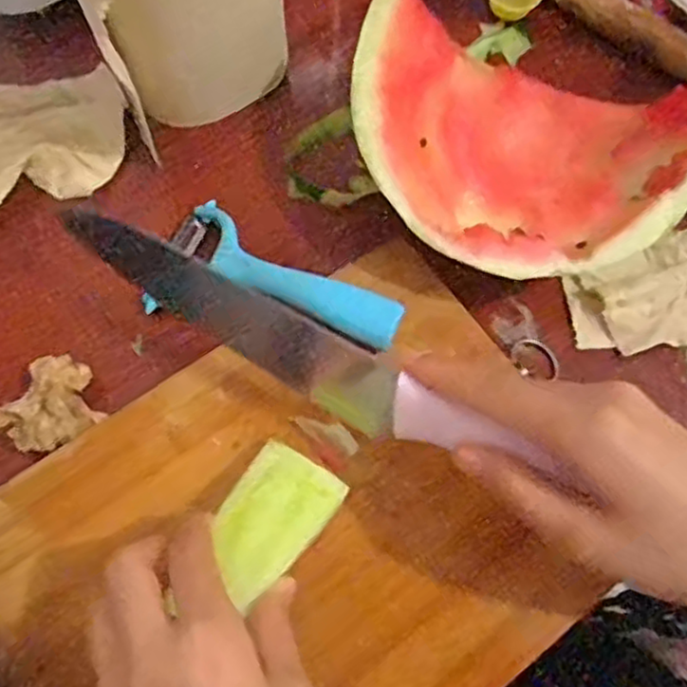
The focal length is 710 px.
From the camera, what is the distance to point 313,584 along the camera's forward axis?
1.093 ft

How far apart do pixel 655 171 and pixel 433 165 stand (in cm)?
11.9

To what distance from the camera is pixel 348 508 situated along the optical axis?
0.343 meters

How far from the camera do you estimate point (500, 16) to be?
0.466 metres

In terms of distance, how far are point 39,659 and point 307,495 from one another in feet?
0.444

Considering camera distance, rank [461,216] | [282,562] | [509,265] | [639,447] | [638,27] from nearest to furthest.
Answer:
[639,447] < [282,562] < [509,265] < [461,216] < [638,27]

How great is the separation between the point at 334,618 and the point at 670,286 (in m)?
0.249

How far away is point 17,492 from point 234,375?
11.4cm

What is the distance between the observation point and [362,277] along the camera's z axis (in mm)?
388

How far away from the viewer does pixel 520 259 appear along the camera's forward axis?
34.8 centimetres

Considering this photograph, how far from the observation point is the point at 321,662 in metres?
0.322

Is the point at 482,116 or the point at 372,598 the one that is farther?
the point at 482,116

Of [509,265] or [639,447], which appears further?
[509,265]

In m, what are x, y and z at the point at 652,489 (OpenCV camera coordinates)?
(0.110, 0.051, 0.250)

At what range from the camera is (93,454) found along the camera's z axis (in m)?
0.356

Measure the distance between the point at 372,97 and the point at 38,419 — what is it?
0.747ft

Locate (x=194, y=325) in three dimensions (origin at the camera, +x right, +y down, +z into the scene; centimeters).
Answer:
(-7.7, -1.0, 37.3)

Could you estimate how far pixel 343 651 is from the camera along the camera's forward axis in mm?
324

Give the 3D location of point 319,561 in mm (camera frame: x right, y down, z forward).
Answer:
(-11, 100, 336)

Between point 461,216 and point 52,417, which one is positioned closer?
point 52,417

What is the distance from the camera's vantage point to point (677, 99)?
1.186 ft

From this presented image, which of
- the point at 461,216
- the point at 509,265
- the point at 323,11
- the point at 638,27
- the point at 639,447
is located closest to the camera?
the point at 639,447

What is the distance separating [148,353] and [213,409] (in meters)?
0.049
